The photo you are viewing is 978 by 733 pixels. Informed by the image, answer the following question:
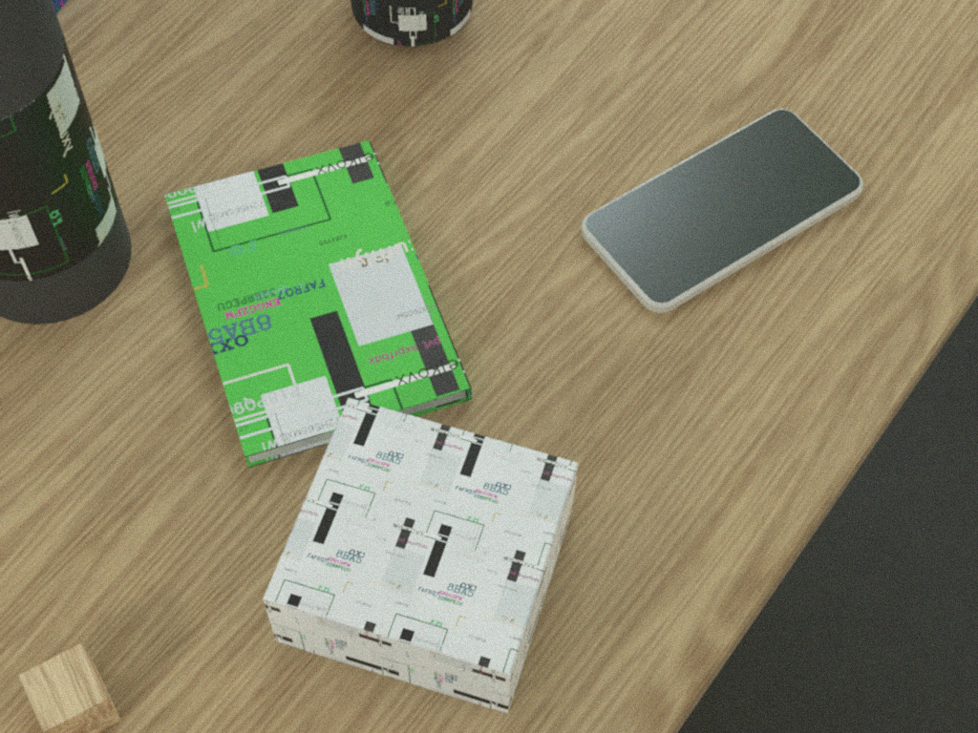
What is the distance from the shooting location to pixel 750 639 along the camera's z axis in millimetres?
1345

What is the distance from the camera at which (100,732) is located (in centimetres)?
65.8

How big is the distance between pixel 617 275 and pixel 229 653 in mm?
285

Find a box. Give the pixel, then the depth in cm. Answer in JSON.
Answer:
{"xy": [423, 554], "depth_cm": 64.7}

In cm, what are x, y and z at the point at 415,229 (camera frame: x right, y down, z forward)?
(-4.0, -7.5, 80.6)

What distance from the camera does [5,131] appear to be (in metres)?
0.648

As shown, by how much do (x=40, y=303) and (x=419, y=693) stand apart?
28.3cm

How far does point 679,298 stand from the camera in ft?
2.543

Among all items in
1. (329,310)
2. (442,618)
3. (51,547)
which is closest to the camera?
(442,618)

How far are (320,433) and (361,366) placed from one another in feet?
0.142

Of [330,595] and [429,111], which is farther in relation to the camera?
[429,111]

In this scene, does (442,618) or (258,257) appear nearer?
(442,618)

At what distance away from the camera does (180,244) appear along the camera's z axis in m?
0.784

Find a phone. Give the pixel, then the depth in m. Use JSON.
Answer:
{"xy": [720, 209], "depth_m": 0.805}

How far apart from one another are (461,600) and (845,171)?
351 millimetres

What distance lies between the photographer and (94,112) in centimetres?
84.7

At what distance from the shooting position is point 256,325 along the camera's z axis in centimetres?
75.7

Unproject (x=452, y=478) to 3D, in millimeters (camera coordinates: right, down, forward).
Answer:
(-17, 51, 667)

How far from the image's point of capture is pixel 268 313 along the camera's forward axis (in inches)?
29.98
